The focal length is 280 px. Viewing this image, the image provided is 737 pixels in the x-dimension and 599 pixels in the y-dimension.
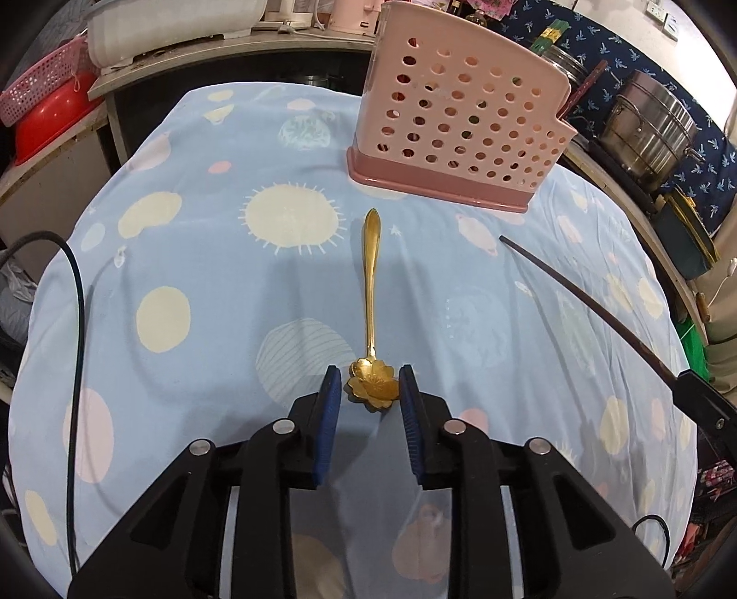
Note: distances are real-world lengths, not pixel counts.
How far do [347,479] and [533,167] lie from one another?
0.877 ft

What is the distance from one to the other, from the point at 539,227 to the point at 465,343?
172 mm

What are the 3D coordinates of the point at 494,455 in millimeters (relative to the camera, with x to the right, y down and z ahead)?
(33, 41, 62)

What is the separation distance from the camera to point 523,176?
211 mm

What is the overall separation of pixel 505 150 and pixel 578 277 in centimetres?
13.5

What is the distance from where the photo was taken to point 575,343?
0.566 feet

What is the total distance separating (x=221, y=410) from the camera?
0.105 m

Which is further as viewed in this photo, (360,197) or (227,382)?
(360,197)

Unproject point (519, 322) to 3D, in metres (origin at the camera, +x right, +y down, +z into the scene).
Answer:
(0.100, 0.015, 0.169)

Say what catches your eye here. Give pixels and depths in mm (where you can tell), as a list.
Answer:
- white tub [175, 32]
- black cable [80, 350]
- blue tablecloth [207, 286]: 133 mm
- pink perforated utensil basket [460, 129]: 170 mm
- gold spoon [369, 295]: 153 mm

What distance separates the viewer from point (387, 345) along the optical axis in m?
0.141

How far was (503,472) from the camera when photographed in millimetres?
62

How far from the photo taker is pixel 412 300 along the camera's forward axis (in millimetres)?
159

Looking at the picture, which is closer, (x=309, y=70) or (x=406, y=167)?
(x=406, y=167)

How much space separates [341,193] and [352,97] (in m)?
0.186

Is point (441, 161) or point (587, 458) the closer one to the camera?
point (587, 458)

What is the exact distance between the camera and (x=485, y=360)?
149 mm

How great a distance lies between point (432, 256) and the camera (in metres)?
0.181
